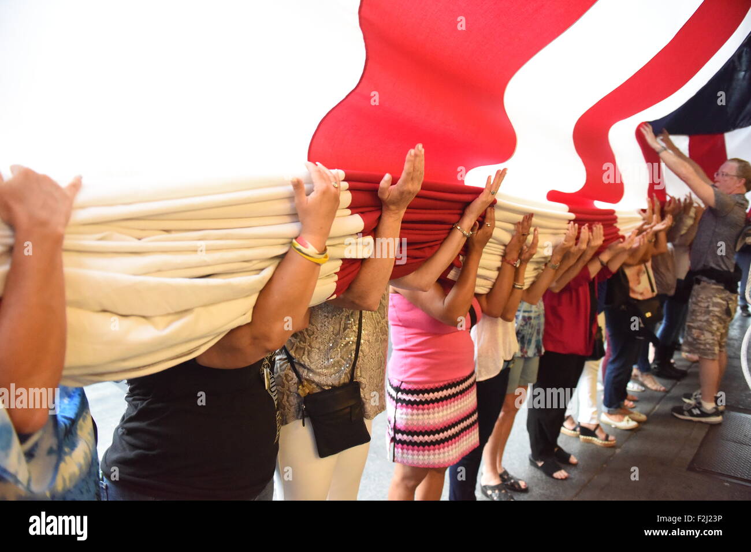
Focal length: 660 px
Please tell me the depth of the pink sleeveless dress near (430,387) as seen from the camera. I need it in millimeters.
Looks like 2591 mm.

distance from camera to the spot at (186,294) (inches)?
57.6 in, roughly.

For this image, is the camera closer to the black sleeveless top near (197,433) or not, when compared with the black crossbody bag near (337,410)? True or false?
True.

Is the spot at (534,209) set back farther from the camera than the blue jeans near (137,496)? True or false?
True.

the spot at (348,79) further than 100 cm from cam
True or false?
True.

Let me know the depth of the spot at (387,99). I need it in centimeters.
The spot at (387,99) sits about 208.6 cm away.

